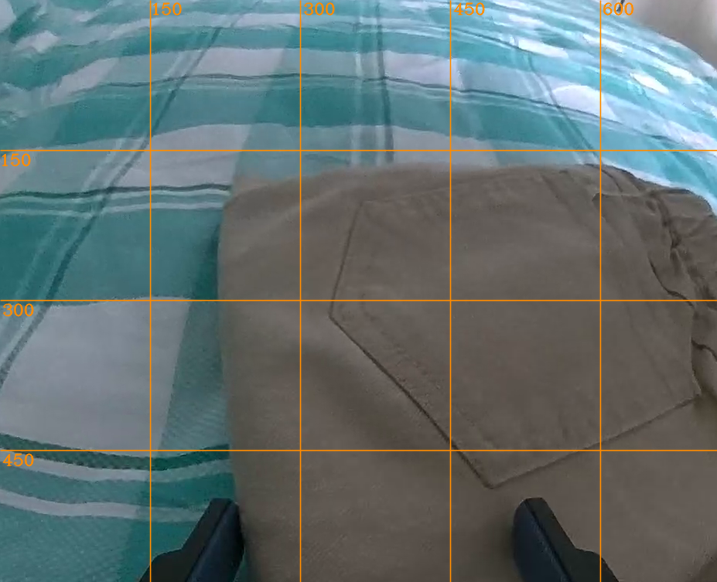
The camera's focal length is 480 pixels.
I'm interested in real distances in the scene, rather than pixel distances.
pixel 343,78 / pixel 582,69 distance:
329 mm
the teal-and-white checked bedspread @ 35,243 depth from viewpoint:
228 mm
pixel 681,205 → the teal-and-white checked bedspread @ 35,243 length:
350 mm
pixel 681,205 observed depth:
208 mm
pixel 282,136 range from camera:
316 mm
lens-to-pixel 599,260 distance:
173 mm
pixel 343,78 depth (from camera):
392 mm
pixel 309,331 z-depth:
140 mm
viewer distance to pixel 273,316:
146 mm
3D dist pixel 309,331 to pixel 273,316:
14 mm
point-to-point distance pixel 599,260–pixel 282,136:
225 mm
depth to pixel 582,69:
514 mm
